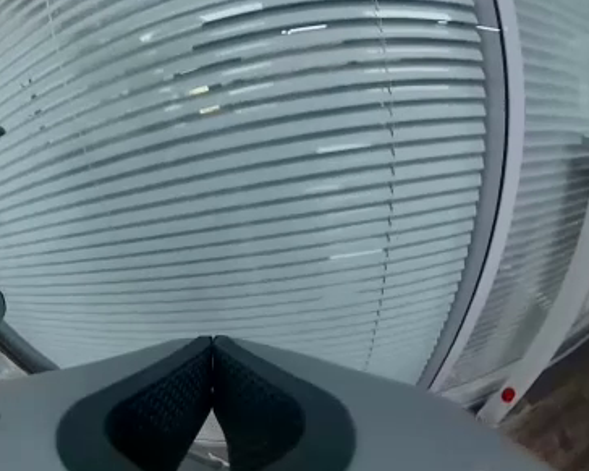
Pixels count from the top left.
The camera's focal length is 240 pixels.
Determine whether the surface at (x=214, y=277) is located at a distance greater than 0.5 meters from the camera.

no

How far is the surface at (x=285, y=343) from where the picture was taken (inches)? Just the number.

15.8

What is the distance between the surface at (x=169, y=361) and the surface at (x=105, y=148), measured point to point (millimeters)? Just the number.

271

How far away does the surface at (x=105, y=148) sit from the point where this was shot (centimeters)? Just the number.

21.8

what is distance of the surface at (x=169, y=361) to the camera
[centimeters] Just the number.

7.4

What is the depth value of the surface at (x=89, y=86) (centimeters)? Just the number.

18.2

